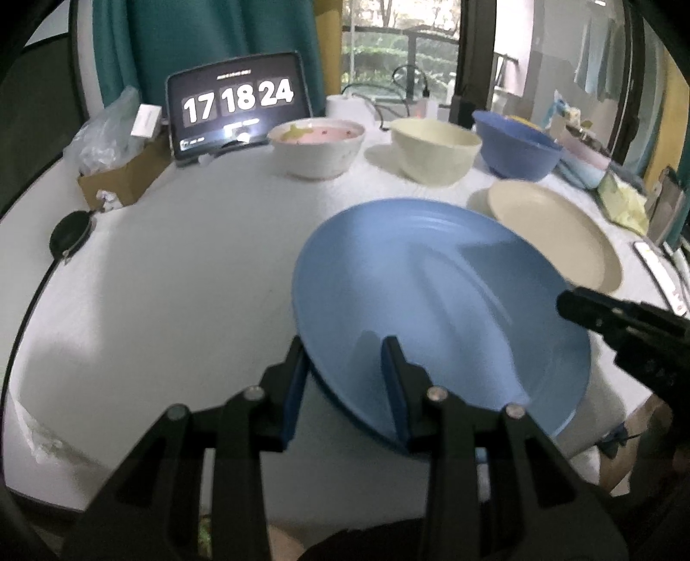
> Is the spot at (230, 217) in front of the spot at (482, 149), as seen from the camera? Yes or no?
yes
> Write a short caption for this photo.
Robot gripper at a table of plates and bowls
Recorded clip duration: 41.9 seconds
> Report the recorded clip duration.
41.9 seconds
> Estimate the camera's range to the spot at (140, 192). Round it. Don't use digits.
thirty centimetres
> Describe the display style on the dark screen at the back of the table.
It shows large white digits on dark panels, like a flip clock.
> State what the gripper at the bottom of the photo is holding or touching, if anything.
The gripper's black jaws are at the near edge of a large blue plate and seem to be gripping it.
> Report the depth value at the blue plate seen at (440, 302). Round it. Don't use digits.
seventeen centimetres
